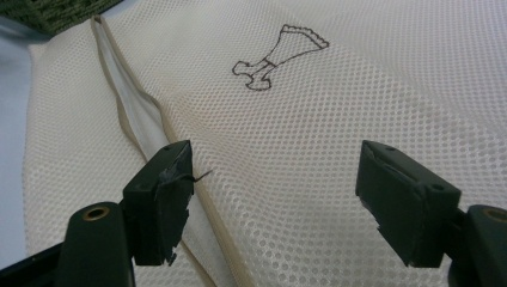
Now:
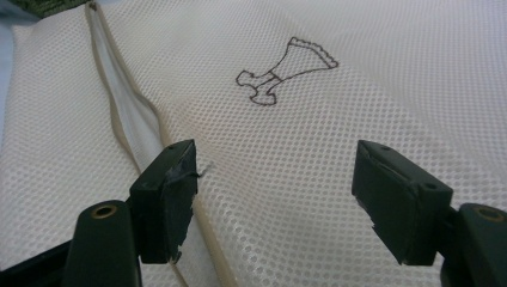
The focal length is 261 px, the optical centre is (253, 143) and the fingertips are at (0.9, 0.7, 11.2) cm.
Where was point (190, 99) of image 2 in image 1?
[189, 92]
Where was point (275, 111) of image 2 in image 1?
[270, 94]
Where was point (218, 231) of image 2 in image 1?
[230, 225]
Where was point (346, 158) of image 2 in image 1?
[346, 135]
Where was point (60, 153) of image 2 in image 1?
[75, 151]
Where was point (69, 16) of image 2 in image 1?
[77, 30]
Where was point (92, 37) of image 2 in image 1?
[99, 47]
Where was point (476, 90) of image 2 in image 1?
[473, 54]
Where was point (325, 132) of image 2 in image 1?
[319, 108]
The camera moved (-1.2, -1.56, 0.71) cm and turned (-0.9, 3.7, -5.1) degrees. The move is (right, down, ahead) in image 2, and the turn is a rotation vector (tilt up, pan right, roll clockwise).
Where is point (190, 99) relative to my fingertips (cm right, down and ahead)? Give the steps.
Match in image 1: (189, 92)
Lens distortion: small
With the camera's turn undone = (189, 92) rotated by (0.9, -3.7, 5.1) degrees = (176, 80)
Disparity in y = 80 - 99 = -19 px
Pixels from centre = 80 - 143 = -63 px
Depth = (focal length * move down - pixels from centre * move ahead) / disparity = (261 * (-1.56) - (-63) * 0.71) / (-19) = (-407.16 - (-44.73)) / (-19) = -362.43 / (-19) = 19.1 cm
Right of the camera = (x - centre x) * depth / focal length = (190 - 253) * 19.1 / 261 = -4.6 cm
Down from the camera = (y - centre y) * depth / focal length = (99 - 143) * 19.1 / 261 = -3.2 cm
From the fingertips = (right, down, depth) - fingertips = (-4.6, -3.2, 19.1) - (0.9, 0.7, 11.2) = (-5.5, -3.9, 7.9) cm
Between the fingers? no
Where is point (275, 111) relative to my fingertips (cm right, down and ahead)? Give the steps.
Match in image 1: (270, 94)
Lens distortion: small
With the camera's turn undone = (270, 94) rotated by (0.9, -3.7, 5.1) degrees = (258, 91)
Disparity in y = 91 - 111 = -20 px
Pixels from centre = 91 - 143 = -52 px
Depth = (focal length * move down - pixels from centre * move ahead) / disparity = (261 * (-1.56) - (-52) * 0.71) / (-20) = (-407.16 - (-36.92)) / (-20) = -370.24 / (-20) = 18.5 cm
Right of the camera = (x - centre x) * depth / focal length = (275 - 253) * 18.5 / 261 = 1.6 cm
Down from the camera = (y - centre y) * depth / focal length = (111 - 143) * 18.5 / 261 = -2.3 cm
From the fingertips = (right, down, depth) - fingertips = (1.6, -2.3, 18.5) - (0.9, 0.7, 11.2) = (0.7, -3.0, 7.3) cm
Between the fingers? no
